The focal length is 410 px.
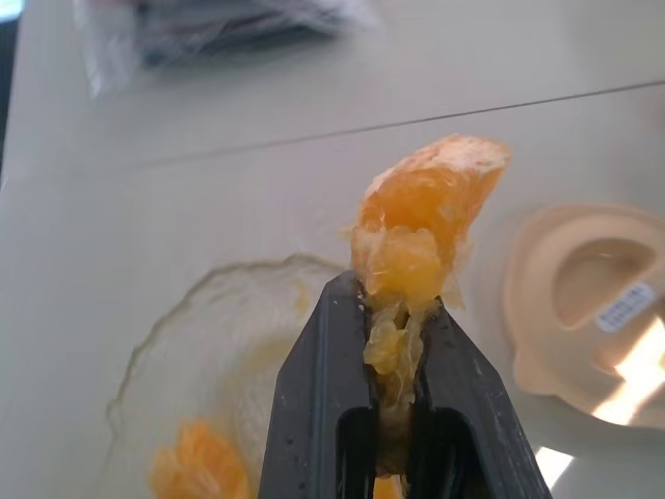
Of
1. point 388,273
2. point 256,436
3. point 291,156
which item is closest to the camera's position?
point 388,273

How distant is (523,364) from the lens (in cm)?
24.2

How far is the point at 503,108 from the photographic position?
331 millimetres

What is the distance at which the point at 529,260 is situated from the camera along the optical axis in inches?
10.19

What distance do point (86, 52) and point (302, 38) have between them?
0.20 m

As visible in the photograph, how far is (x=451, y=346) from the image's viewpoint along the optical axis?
0.07 m

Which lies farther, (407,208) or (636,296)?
(636,296)

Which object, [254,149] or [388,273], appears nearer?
[388,273]

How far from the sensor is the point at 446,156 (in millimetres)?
85

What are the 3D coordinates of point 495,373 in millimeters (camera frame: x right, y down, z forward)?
(26, 20, 64)

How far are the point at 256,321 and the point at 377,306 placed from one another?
0.638 feet

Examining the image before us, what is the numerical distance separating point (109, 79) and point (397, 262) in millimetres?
393

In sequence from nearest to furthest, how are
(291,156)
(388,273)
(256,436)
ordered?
(388,273) < (256,436) < (291,156)

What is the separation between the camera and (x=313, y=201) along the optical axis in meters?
0.31

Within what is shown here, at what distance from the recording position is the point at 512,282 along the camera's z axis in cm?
26.0

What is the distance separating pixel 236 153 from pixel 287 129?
4.6cm

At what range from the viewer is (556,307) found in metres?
0.25

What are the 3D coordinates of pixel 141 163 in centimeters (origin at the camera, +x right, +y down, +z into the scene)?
(-15.6, -7.1, 33.1)

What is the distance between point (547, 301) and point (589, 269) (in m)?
0.04

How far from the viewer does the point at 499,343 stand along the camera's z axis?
26.8cm

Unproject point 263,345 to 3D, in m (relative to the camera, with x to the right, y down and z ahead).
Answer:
(-0.042, 0.058, 0.248)

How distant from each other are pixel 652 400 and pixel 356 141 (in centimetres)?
25.8

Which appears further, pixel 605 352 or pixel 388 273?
pixel 605 352
